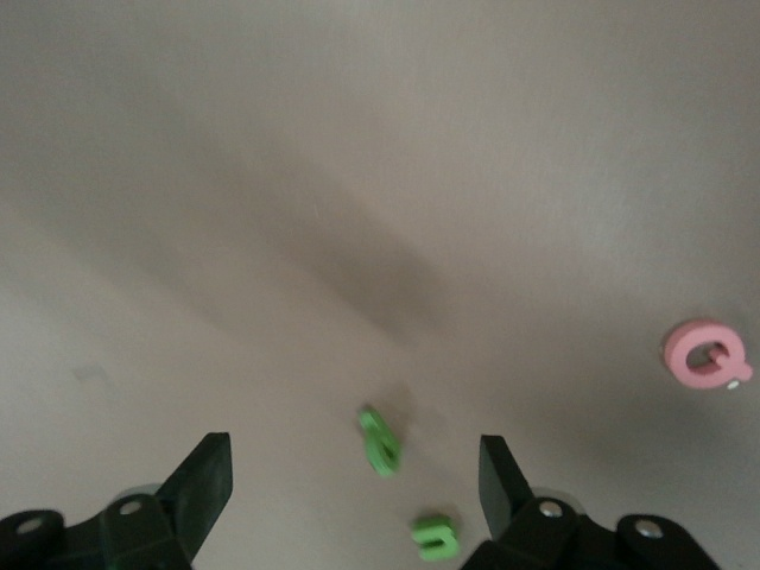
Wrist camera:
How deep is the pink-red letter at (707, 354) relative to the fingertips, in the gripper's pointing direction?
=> Approximately 2.3 in.
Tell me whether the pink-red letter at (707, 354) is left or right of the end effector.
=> Right, no doubt.
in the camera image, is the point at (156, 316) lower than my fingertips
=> No.
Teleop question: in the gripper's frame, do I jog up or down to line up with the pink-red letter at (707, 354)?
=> Go up.
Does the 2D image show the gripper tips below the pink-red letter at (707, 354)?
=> Yes.
